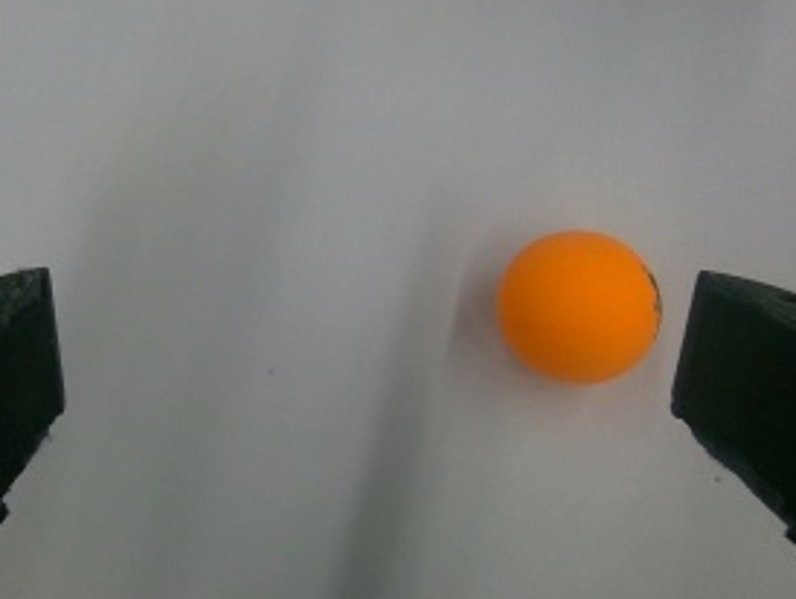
The ball at pixel [579, 303] has a width of 38 millimetres.
The distance from the camera to the ball at pixel [579, 303] is 153 millimetres.
